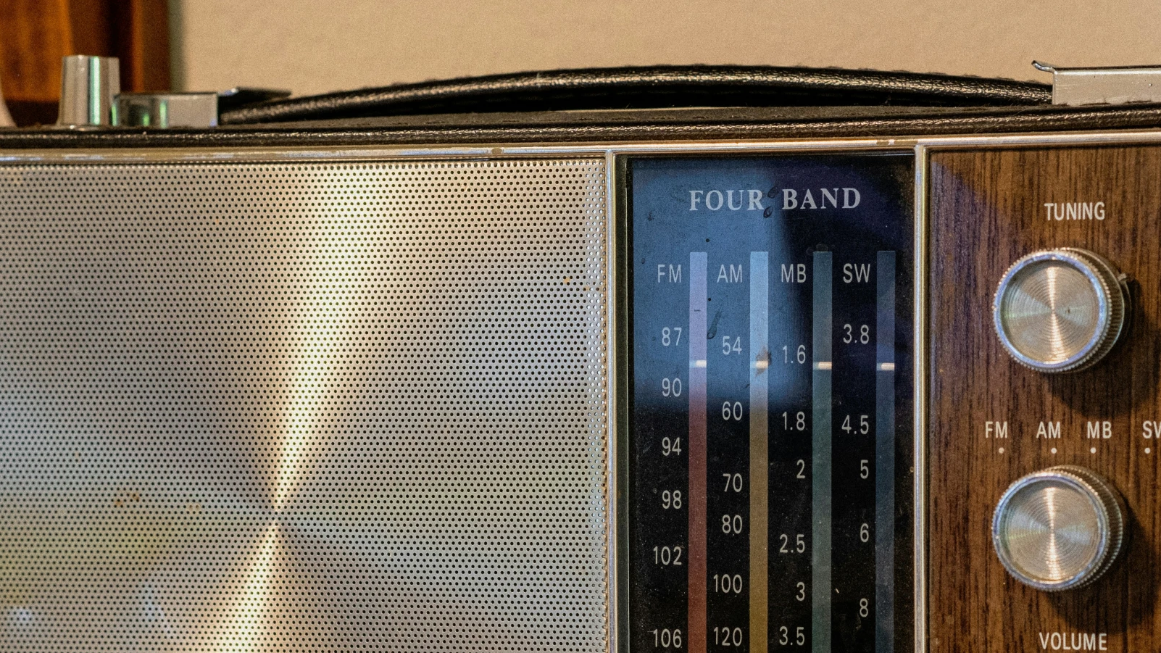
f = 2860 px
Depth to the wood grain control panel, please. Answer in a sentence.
The camera sees the wood grain control panel at a depth of 538 mm.
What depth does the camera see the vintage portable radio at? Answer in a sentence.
From the lens, the vintage portable radio is about 570 mm away.
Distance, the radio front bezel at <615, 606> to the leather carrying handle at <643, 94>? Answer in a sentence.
Going straight from the radio front bezel at <615, 606> to the leather carrying handle at <643, 94> covers 112 mm.
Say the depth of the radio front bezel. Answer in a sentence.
The radio front bezel appears at a camera distance of 572 mm.
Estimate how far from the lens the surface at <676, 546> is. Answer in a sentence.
The distance from the camera to the surface at <676, 546> comes out to 570 mm.
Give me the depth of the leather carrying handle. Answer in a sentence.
The estimated depth of the leather carrying handle from the camera is 601 mm.
